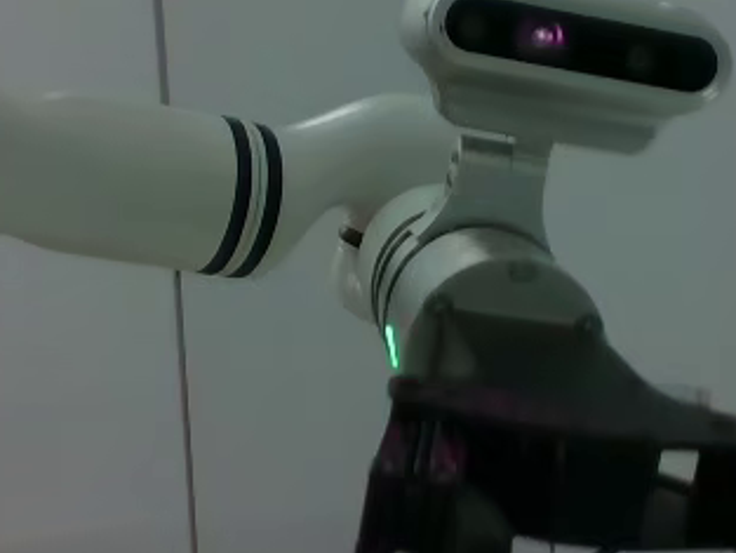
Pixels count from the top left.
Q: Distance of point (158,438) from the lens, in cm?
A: 146.0
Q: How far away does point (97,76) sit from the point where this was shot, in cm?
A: 147.8
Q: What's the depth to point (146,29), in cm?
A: 146.6
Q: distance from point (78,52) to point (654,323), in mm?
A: 644
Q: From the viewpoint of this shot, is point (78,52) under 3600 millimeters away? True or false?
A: True.
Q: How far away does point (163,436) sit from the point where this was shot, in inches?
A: 57.4
